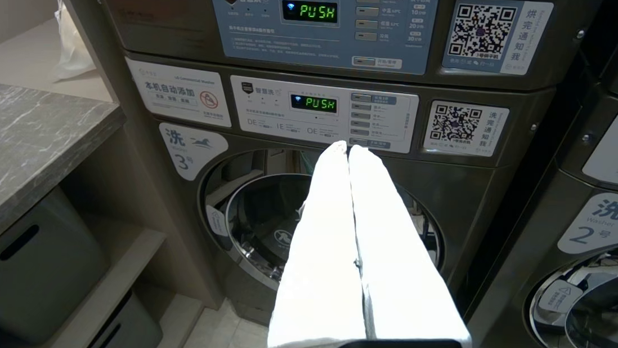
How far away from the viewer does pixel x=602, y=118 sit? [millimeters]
approx. 468 mm
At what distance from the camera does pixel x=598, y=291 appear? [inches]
approx. 26.2 in
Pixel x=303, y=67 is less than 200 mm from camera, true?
no
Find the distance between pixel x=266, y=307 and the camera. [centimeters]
approx. 113.5 cm
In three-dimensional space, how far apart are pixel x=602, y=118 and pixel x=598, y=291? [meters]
approx. 0.382 m
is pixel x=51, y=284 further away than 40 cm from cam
yes
